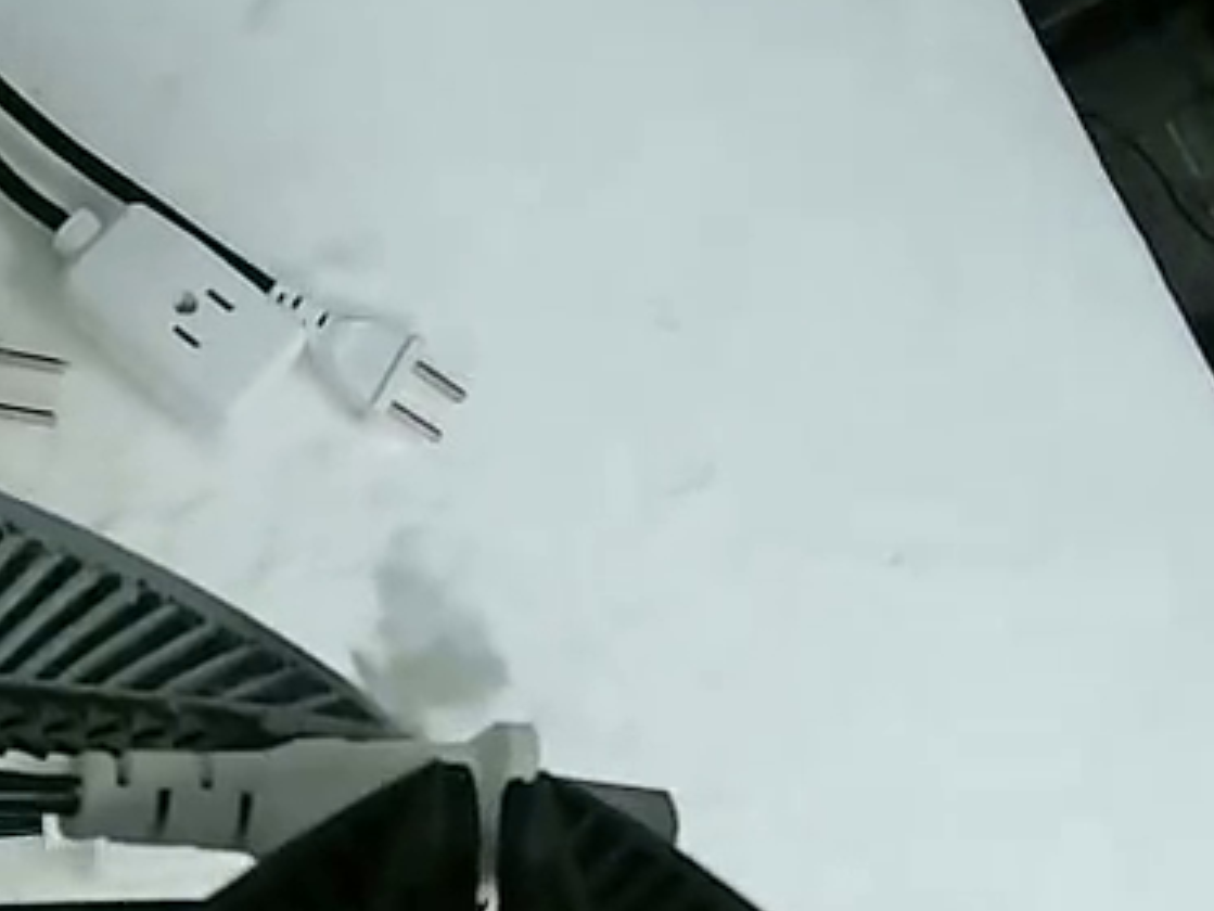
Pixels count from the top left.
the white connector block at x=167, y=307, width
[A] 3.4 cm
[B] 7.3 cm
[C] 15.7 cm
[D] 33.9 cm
[A] 3.4 cm
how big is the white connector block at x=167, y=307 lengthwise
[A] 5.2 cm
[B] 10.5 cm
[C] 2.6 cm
[A] 5.2 cm
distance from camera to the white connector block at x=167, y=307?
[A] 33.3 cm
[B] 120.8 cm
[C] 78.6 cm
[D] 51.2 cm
[A] 33.3 cm
